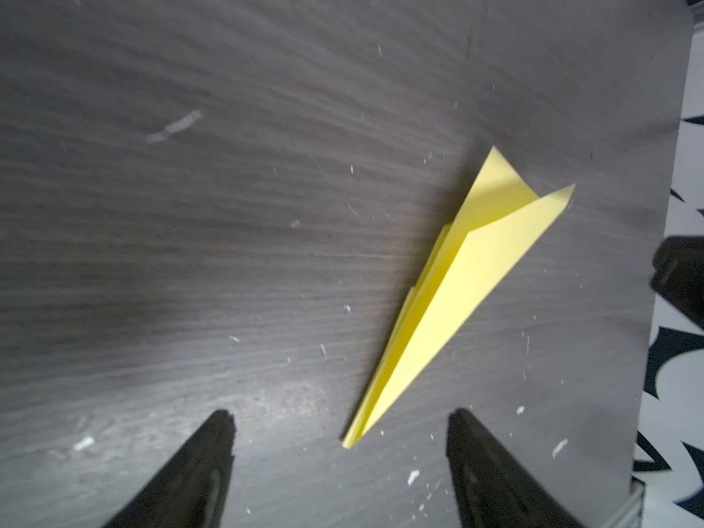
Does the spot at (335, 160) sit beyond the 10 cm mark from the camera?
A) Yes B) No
A)
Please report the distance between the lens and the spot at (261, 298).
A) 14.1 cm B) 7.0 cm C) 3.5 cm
A)
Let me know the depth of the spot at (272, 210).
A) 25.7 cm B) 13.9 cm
B)
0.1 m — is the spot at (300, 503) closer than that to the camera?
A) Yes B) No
B)
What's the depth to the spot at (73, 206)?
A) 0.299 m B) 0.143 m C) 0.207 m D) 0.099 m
D)
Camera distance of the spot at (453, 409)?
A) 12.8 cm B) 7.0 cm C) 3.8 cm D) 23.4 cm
D)
